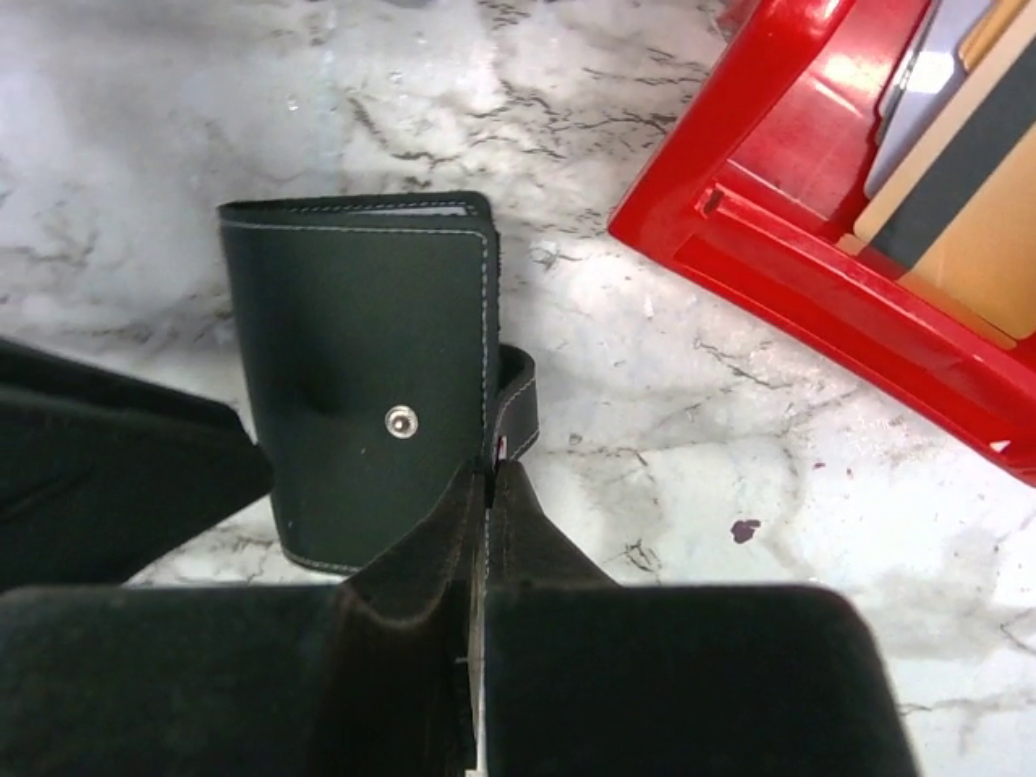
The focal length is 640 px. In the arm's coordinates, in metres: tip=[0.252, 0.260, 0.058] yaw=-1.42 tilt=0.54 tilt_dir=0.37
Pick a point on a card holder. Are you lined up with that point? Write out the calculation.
Card holder: at (382, 379)
Going straight down, the gripper lands at: (507, 451)
Gap right in the image ≈ -0.032 m
Gap up in the image ≈ 0.018 m
Image right, in the arm's axes = (cos(yaw), sin(yaw)) = (cos(-1.42), sin(-1.42)) = (0.150, -0.989)
Image up, in the arm's axes = (-sin(yaw), cos(yaw)) = (0.989, 0.150)
Move = gap right * image right + gap up * image up = -0.032 * (0.150, -0.989) + 0.018 * (0.989, 0.150) = (0.013, 0.034) m
New position = tip + move = (0.252, 0.260) + (0.013, 0.034) = (0.265, 0.294) m
Length of the move = sqrt(0.013^2 + 0.034^2) = 0.036 m
Lined up (within 0.02 m)? 0.036 >= 0.02, so no
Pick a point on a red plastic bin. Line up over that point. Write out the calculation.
Red plastic bin: at (793, 186)
Going straight down, the gripper lands at: (507, 451)
Gap right in the image ≈ 0.069 m
Gap up in the image ≈ 0.063 m
Image right, in the arm's axes = (cos(yaw), sin(yaw)) = (cos(-1.42), sin(-1.42)) = (0.150, -0.989)
Image up, in the arm's axes = (-sin(yaw), cos(yaw)) = (0.989, 0.150)
Move = gap right * image right + gap up * image up = 0.069 * (0.150, -0.989) + 0.063 * (0.989, 0.150) = (0.073, -0.059) m
New position = tip + move = (0.252, 0.260) + (0.073, -0.059) = (0.325, 0.201) m
Length of the move = sqrt(0.073^2 + (-0.059)^2) = 0.094 m
Lined up already (within 0.02 m)? 0.094 >= 0.02, so no
